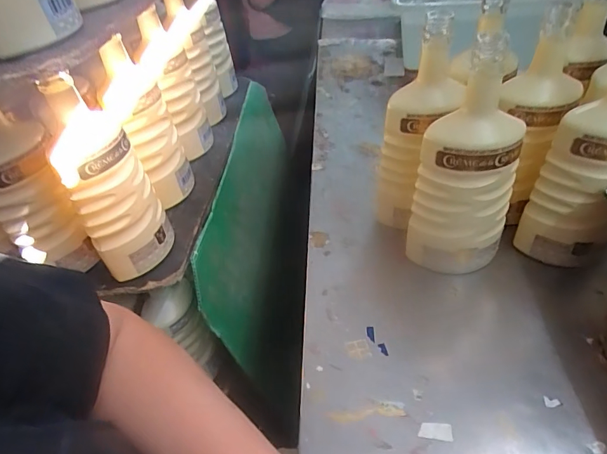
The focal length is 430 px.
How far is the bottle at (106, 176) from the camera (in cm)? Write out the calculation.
Endpoints: (52, 76), (150, 271)
True size: about 23.6 cm
Size in pixels = sqrt((150 - 52)^2 + (271 - 76)^2) = 218 px
Distance = focal length * true size / size in pixels = 430 * 23.6 / 218 = 46.6 cm
